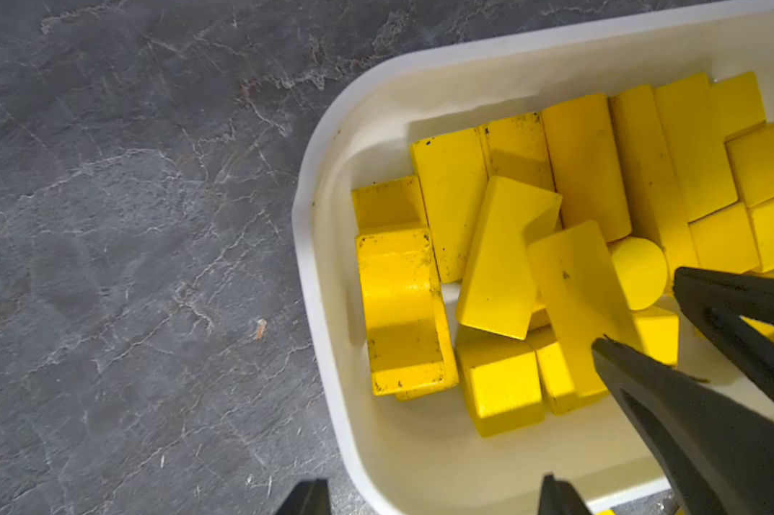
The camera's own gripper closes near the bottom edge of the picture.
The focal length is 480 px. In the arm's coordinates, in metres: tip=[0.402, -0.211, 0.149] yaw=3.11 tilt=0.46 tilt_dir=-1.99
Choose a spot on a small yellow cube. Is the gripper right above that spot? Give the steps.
Small yellow cube: pixel (723, 240)
Spot straight below the gripper: (386, 371)
Offset right in the picture ≈ 0.154 m
Offset up in the picture ≈ 0.044 m
Picture right, in the arm's axes = (cos(yaw), sin(yaw)) = (cos(3.11), sin(3.11)) = (-1.000, 0.032)
Picture up, in the arm's axes = (-sin(yaw), cos(yaw)) = (-0.032, -1.000)
Move = offset right × picture right + offset up × picture up = 0.154 × (-1.000, 0.032) + 0.044 × (-0.032, -1.000) = (-0.155, -0.039) m
New position = tip + move = (0.402, -0.211) + (-0.155, -0.039) = (0.247, -0.250) m
Length of the move = √((-0.155)² + (-0.039)²) = 0.160 m
Lined up (within 0.02 m)? 0.160 ≥ 0.02, so no
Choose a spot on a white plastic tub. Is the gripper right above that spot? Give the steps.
White plastic tub: pixel (449, 486)
Spot straight below the gripper: (386, 371)
Offset right in the picture ≈ 0.024 m
Offset up in the picture ≈ -0.045 m
Picture right, in the arm's axes = (cos(yaw), sin(yaw)) = (cos(3.11), sin(3.11)) = (-1.000, 0.032)
Picture up, in the arm's axes = (-sin(yaw), cos(yaw)) = (-0.032, -1.000)
Move = offset right × picture right + offset up × picture up = 0.024 × (-1.000, 0.032) + (-0.045) × (-0.032, -1.000) = (-0.023, 0.046) m
New position = tip + move = (0.402, -0.211) + (-0.023, 0.046) = (0.379, -0.165) m
Length of the move = √((-0.023)² + 0.046²) = 0.051 m
Lined up (within 0.02 m)? 0.051 ≥ 0.02, so no
